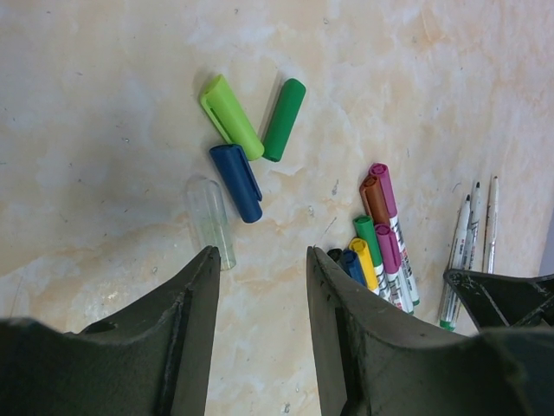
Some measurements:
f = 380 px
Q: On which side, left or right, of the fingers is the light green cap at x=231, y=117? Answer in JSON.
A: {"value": "left"}
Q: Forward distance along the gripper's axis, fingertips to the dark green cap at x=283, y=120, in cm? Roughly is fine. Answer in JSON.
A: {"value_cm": 8}
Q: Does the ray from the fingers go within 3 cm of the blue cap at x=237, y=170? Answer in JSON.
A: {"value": true}
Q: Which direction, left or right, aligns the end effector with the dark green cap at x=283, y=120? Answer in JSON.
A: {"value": "right"}
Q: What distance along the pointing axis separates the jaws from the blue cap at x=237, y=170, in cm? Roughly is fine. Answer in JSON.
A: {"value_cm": 4}
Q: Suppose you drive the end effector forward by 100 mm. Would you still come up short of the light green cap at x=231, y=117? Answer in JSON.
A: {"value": false}
